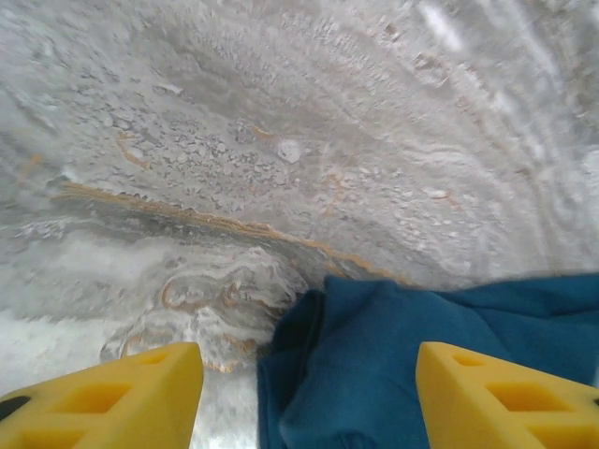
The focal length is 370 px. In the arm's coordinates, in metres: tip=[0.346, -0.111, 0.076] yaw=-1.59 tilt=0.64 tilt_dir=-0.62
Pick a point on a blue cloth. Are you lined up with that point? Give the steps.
Blue cloth: pixel (338, 381)
Where the gripper would land if lowered vertically: (249, 319)
Gap right in the image ≈ 0.024 m
Gap up in the image ≈ -0.018 m
Image right, in the arm's axes = (cos(yaw), sin(yaw)) = (cos(-1.59), sin(-1.59)) = (-0.019, -1.000)
Image up, in the arm's axes = (-sin(yaw), cos(yaw)) = (1.000, -0.019)
Move = gap right × image right + gap up × image up = 0.024 × (-0.019, -1.000) + (-0.018) × (1.000, -0.019) = (-0.018, -0.024) m
Goal = tip + move = (0.346, -0.111) + (-0.018, -0.024) = (0.328, -0.135) m
Length of the move = √((-0.018)² + (-0.024)²) = 0.030 m
Lined up (within 0.02 m)? 0.030 ≥ 0.02, so no
